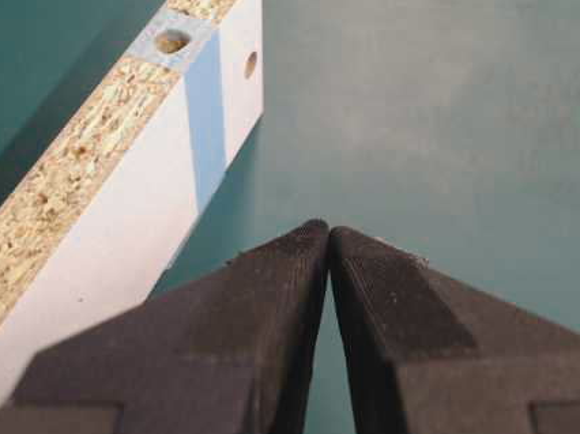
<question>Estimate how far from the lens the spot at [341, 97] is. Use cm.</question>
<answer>approx. 26.3 cm</answer>
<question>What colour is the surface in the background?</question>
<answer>Dark teal green</answer>
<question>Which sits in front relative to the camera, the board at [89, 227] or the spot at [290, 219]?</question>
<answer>the board at [89, 227]</answer>
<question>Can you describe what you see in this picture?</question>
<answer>A white-faced chipboard panel with drilled holes and blue markings lies on a dark green surface, with your two dark gripper fingers in front of it.</answer>
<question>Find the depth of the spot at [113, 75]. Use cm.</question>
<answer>approx. 19.7 cm</answer>
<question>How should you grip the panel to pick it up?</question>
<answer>Pinch it across its narrow edge</answer>
